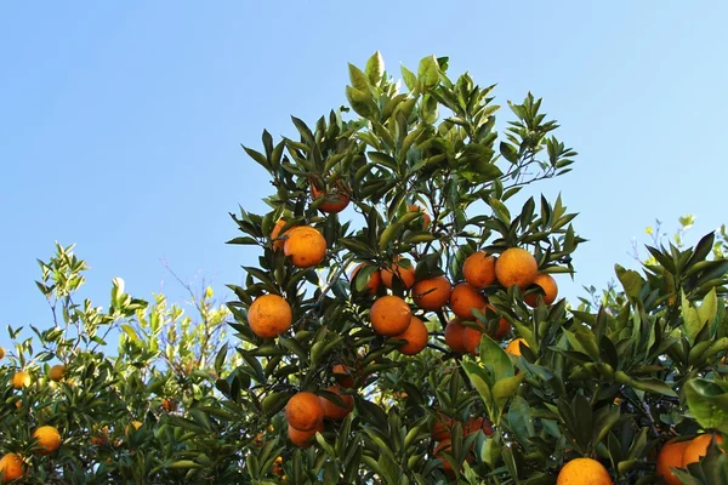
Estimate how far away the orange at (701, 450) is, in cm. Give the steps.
Edge pixels: (682, 455), (722, 439)
Real size ~ 10.5 cm
Size in pixels = sqrt((722 - 682)**2 + (455 - 439)**2) = 43 px
Focal length ~ 710 px
Distance = focal length * real size / size in pixels = 710 * 10.5 / 43 = 173.4 cm
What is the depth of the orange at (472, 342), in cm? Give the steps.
Edge pixels: (472, 327), (472, 354)
Real size ~ 10.9 cm
Size in pixels = 354 - 327 = 27 px
Distance = focal length * real size / size in pixels = 710 * 10.9 / 27 = 286.6 cm
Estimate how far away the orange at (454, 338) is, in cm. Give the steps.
Edge pixels: (454, 318), (457, 352)
Real size ~ 14.5 cm
Size in pixels = sqrt((457 - 454)**2 + (352 - 318)**2) = 34 px
Distance = focal length * real size / size in pixels = 710 * 14.5 / 34 = 302.8 cm
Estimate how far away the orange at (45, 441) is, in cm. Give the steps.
Edge pixels: (33, 436), (61, 436)
Real size ~ 15.5 cm
Size in pixels = 61 - 33 = 28 px
Distance = focal length * real size / size in pixels = 710 * 15.5 / 28 = 393.0 cm
